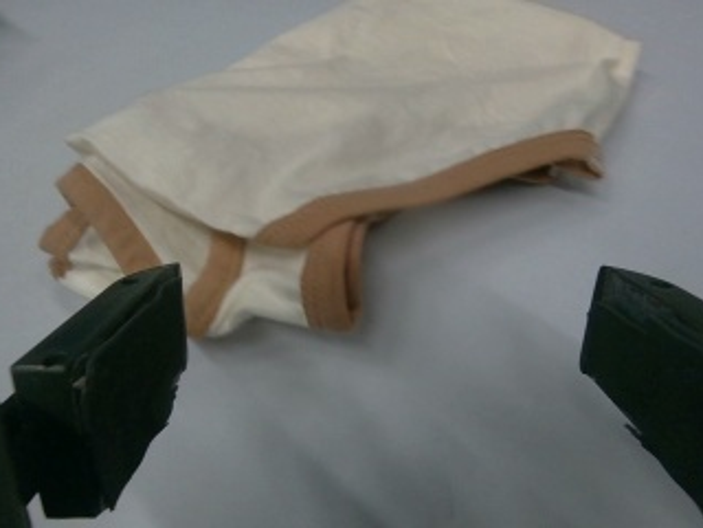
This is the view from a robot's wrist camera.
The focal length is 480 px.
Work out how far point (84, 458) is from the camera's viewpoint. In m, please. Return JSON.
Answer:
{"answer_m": 0.062}
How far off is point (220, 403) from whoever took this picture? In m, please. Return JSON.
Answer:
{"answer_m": 0.139}
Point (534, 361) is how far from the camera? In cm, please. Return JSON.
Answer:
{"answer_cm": 14.1}
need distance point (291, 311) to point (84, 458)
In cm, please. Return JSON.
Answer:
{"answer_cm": 8.4}
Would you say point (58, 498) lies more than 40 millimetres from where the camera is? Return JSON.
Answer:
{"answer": true}
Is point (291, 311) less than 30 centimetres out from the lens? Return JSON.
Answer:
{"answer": true}
